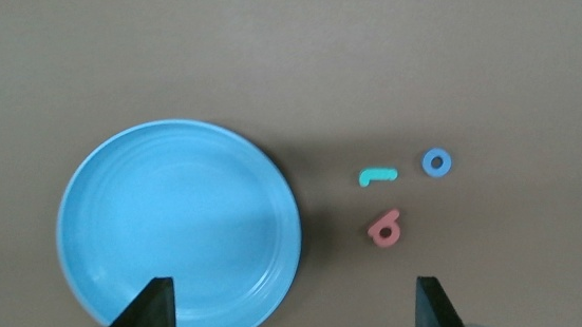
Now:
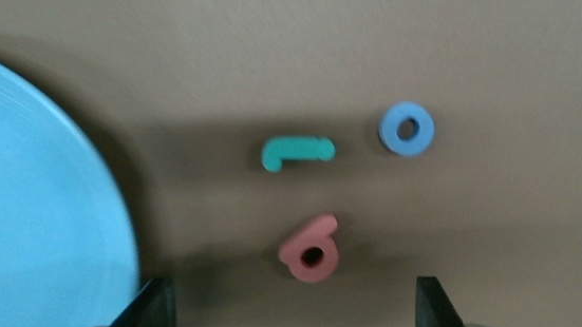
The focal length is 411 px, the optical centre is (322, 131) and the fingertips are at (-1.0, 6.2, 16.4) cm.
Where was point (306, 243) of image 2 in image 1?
[382, 225]
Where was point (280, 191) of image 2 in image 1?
[368, 196]
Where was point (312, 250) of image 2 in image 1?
[385, 229]
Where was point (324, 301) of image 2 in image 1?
[392, 258]
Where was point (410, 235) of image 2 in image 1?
[440, 221]
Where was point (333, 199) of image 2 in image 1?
[396, 200]
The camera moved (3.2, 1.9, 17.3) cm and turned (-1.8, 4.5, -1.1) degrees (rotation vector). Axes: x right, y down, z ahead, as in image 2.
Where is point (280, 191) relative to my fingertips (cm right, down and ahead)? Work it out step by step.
Same point in image 1: (368, 196)
Lens distortion: small
Corrected for the turn = (368, 196) rotated by (1.8, -4.5, 1.1) degrees = (334, 183)
Shift in x = 334 - 280 = 54 px
Pixels from centre = 334 - 322 = 12 px
Depth = (focal length * move right - pixels from centre * move ahead) / shift = (411 * 3.2 - 12 * 17.3) / 54 = (1315.2 - 207.6) / 54 = 1107.6 / 54 = 20.5 cm
Right of the camera = (x - centre x) * depth / focal length = (280 - 322) * 20.5 / 411 = -2.1 cm
Down from the camera = (y - centre y) * depth / focal length = (191 - 131) * 20.5 / 411 = 3.0 cm
Offset = (right, down, depth) - fingertips = (-2.1, 3.0, 20.5) - (-1.0, 6.2, 16.4) = (-1.1, -3.2, 4.1) cm
Between the fingers? no
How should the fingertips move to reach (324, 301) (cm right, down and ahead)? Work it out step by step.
Same point in image 1: (392, 258)
Lens distortion: small
Corrected for the turn = (392, 258) rotated by (1.8, -4.5, 1.1) degrees = (356, 244)
Shift in y = 244 - 301 = -57 px
Pixels from centre = 244 - 131 = 113 px
Depth = (focal length * move down - pixels from centre * move ahead) / shift = (411 * 1.9 - 113 * 17.3) / (-57) = (780.9 - 1954.9) / (-57) = -1174 / (-57) = 20.6 cm
Right of the camera = (x - centre x) * depth / focal length = (324 - 322) * 20.6 / 411 = 0.1 cm
Down from the camera = (y - centre y) * depth / focal length = (301 - 131) * 20.6 / 411 = 8.5 cm
Offset = (right, down, depth) - fingertips = (0.1, 8.5, 20.6) - (-1.0, 6.2, 16.4) = (1.1, 2.3, 4.2) cm
Between the fingers? no
